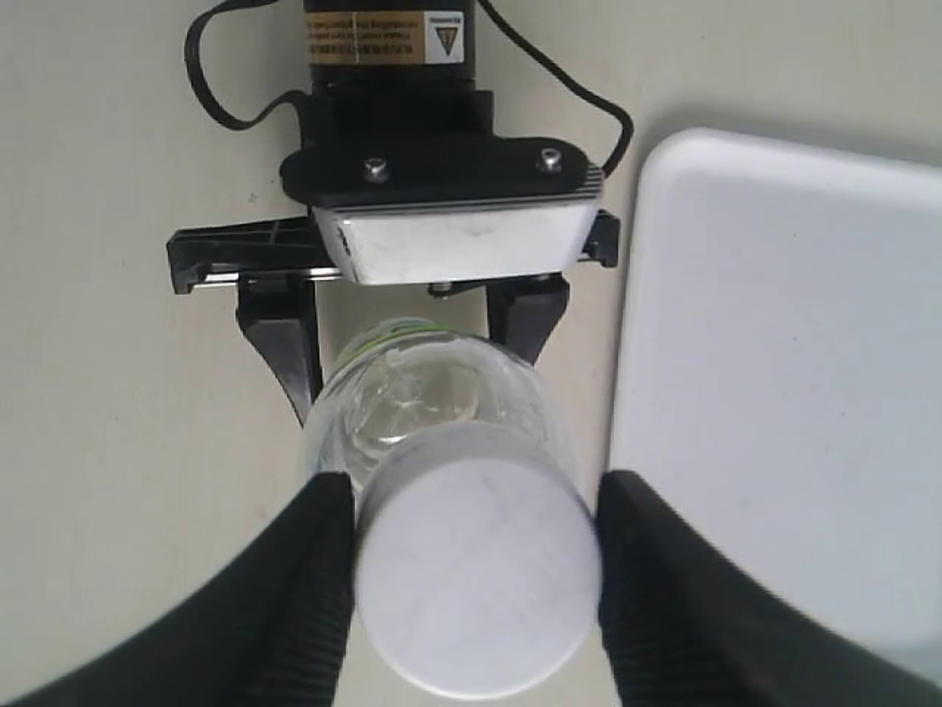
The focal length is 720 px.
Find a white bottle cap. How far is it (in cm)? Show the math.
Position in the image: (465, 533)
Opposite edges: (358, 561), (599, 561)
Apparent span = 599 - 358 = 241 px
Physical span ~ 3.1 cm
Depth = focal length * physical span / apparent span = 720 * 3.1 / 241 = 9.3 cm
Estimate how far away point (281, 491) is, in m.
0.338
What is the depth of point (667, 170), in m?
0.362
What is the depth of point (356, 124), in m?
0.221
